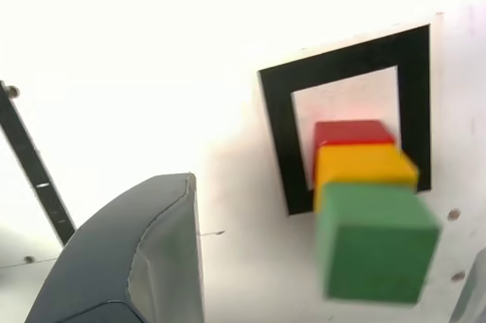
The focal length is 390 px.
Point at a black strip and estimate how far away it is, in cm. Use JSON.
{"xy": [1, 106], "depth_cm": 28.0}
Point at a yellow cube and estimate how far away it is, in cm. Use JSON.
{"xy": [371, 162], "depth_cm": 19.5}
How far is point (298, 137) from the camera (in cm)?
26.0
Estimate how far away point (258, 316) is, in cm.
34.2
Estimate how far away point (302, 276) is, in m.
0.32
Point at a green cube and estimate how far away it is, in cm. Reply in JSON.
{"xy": [378, 233], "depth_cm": 15.6}
